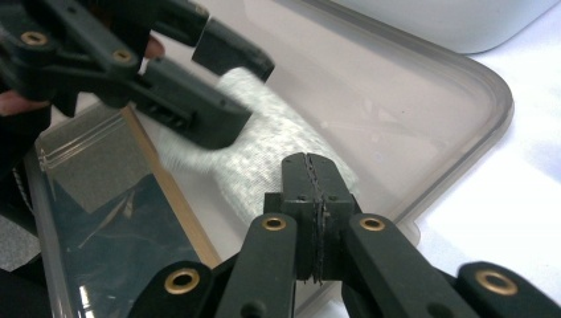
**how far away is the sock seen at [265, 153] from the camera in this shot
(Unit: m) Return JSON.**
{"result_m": 0.100}

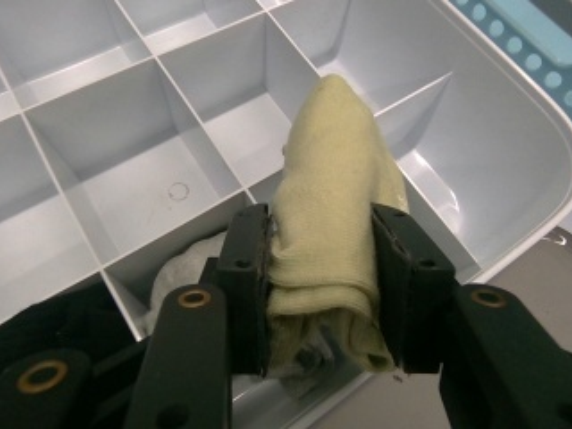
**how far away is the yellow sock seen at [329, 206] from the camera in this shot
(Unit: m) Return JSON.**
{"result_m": 0.088}

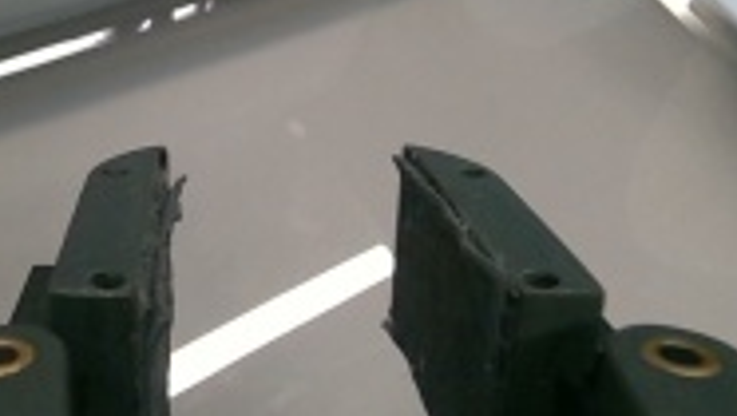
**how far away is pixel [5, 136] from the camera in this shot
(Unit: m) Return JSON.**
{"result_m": 0.156}

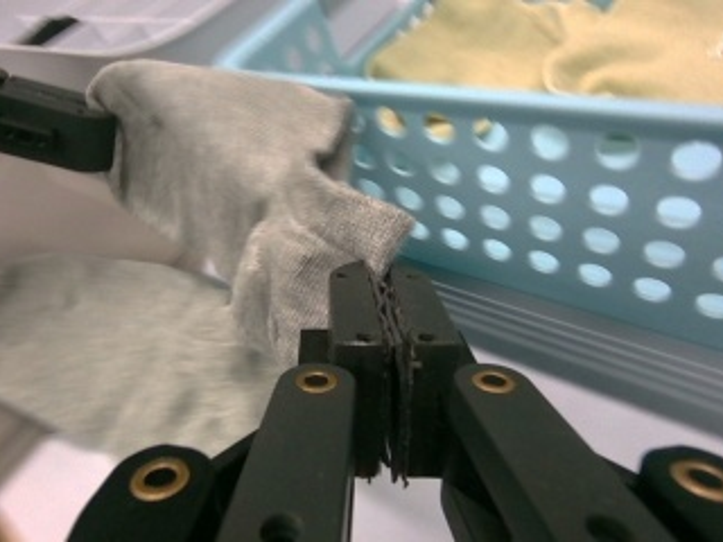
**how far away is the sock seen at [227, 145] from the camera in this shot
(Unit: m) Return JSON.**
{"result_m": 0.147}

